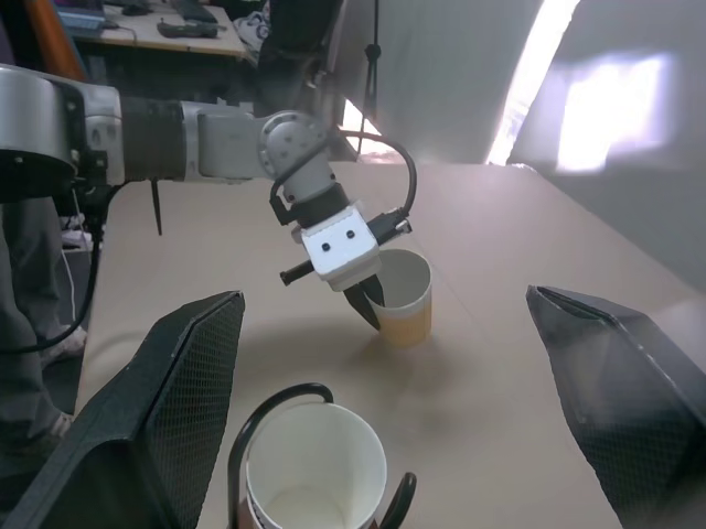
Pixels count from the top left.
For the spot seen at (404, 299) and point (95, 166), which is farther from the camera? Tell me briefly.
Farther: the spot seen at (404, 299)

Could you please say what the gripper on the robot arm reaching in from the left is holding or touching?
A white and tan cup.

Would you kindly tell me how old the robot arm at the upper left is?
Sorry, the photo can't show its age.

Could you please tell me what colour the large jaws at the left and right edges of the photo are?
The large jaws at the edges are black.

